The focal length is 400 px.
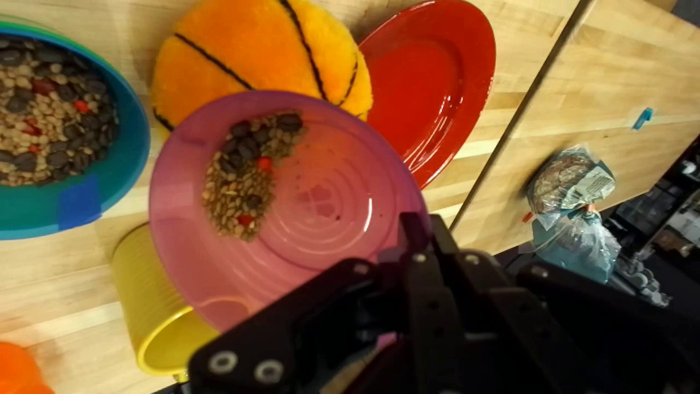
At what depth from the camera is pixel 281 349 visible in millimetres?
87

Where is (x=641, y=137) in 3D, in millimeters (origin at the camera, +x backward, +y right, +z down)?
(-1173, 848, -176)

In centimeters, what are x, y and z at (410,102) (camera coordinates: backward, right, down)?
(-43.4, 6.5, -10.3)

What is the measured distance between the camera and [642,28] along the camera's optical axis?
69.1cm

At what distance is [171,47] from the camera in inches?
8.91

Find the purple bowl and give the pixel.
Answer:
(328, 185)

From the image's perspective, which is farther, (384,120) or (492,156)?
(492,156)

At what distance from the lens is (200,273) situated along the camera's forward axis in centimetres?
20.0

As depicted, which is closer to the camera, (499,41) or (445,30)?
(445,30)

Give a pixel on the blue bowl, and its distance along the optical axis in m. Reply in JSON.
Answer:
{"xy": [123, 158], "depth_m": 0.243}

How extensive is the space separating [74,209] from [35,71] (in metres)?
0.078

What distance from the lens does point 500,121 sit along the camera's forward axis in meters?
0.598

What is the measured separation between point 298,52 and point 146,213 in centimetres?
19.8

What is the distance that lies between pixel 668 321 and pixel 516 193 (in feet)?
2.583

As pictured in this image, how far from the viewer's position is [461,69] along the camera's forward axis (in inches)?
17.21

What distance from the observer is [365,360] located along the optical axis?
0.388 ft

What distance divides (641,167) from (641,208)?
3402 mm

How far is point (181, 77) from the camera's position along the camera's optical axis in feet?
0.725

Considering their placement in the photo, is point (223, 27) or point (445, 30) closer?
point (223, 27)
